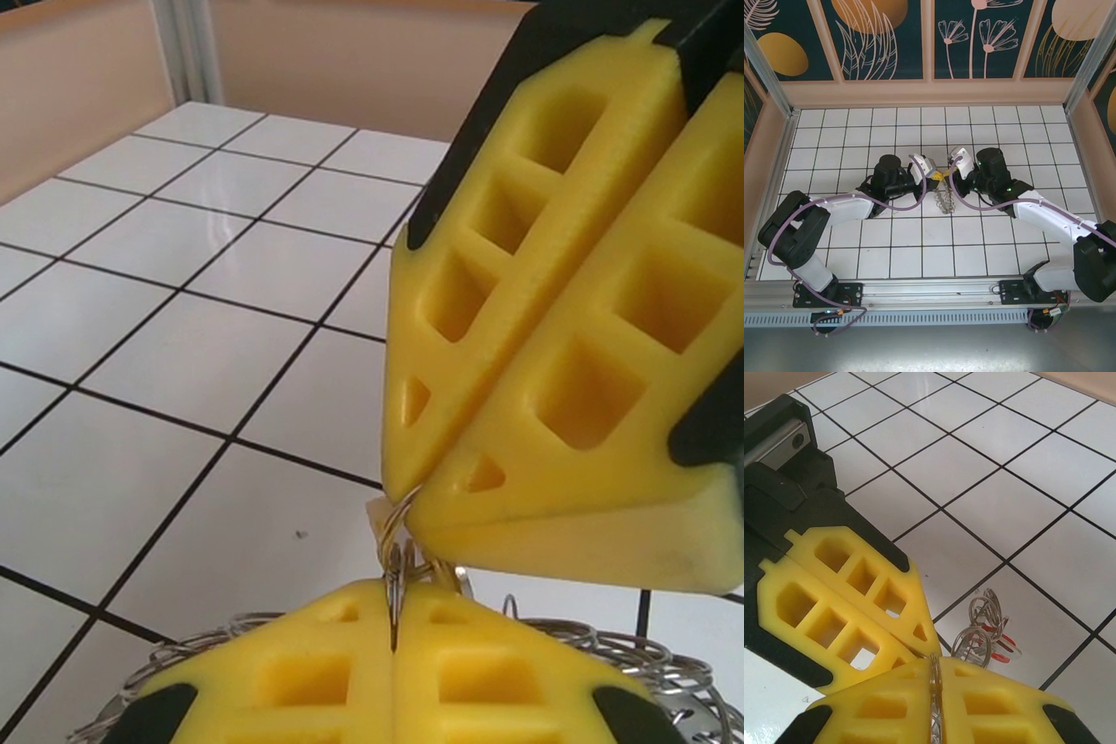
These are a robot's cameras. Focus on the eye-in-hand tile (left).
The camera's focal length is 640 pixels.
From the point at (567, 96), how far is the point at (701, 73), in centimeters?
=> about 1.5 cm
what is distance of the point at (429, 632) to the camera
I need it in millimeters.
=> about 74 mm
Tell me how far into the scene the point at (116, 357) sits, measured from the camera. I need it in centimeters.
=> about 36.7 cm
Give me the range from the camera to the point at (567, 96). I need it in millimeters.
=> about 79 mm
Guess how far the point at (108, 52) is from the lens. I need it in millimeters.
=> about 616 mm
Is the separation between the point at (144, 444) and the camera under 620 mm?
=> yes
